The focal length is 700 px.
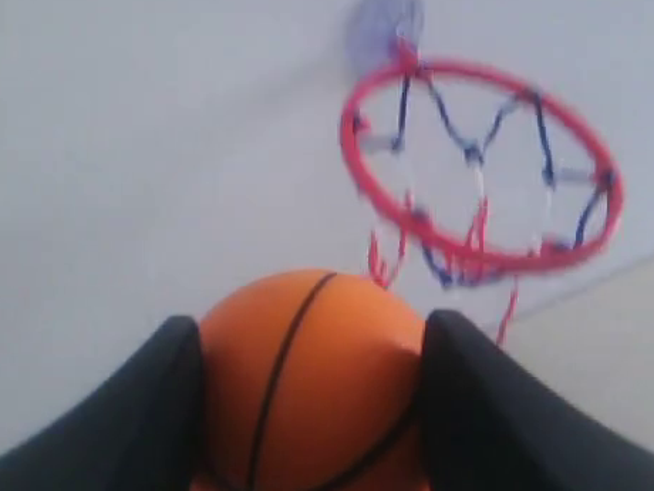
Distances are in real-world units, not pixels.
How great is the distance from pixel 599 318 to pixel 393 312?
0.426 m

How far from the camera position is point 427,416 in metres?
0.110

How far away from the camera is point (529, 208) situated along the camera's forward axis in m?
0.380

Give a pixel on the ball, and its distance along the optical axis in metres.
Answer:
[310, 426], 0.109 metres

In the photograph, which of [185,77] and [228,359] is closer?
[228,359]

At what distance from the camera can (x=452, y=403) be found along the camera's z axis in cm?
9.7

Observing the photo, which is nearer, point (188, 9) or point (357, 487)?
point (357, 487)

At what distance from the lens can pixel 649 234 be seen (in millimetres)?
510

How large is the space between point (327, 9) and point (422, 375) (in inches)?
7.11

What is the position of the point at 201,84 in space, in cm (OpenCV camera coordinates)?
(-4.3, -5.5, 23.7)

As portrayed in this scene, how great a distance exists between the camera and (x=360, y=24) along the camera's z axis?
0.270 m

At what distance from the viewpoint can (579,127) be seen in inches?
14.46

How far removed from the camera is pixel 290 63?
0.254 m

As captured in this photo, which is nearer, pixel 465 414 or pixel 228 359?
pixel 465 414

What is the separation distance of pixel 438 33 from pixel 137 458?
260 mm

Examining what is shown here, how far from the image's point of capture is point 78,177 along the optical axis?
9.18 inches

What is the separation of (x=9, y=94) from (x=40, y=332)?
9.7 cm

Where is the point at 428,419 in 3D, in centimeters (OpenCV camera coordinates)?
(1.5, 2.6, 10.9)
